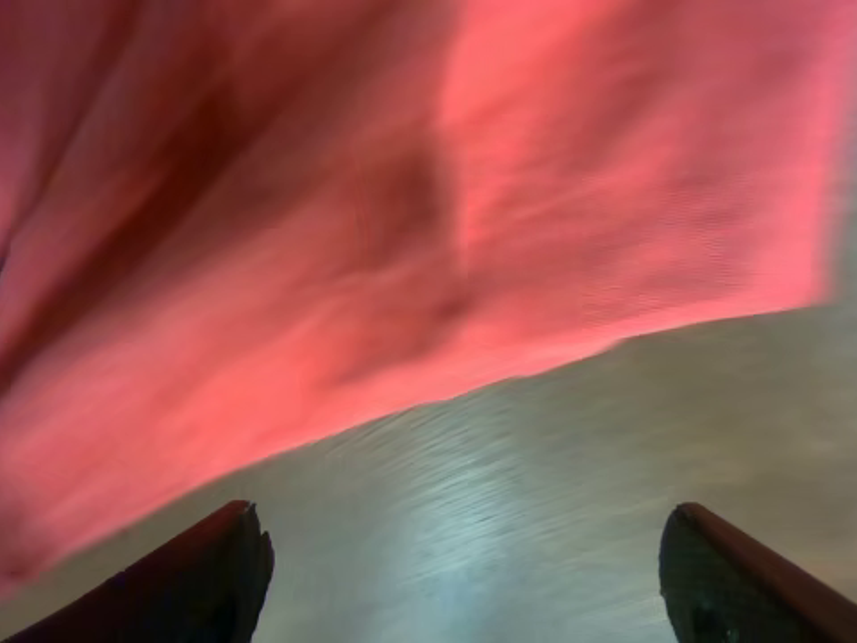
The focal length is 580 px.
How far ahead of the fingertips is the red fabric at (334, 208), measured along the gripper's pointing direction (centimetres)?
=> About 10.1 centimetres.
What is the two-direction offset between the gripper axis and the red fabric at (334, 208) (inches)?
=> 1.5 inches left and 1.2 inches up.
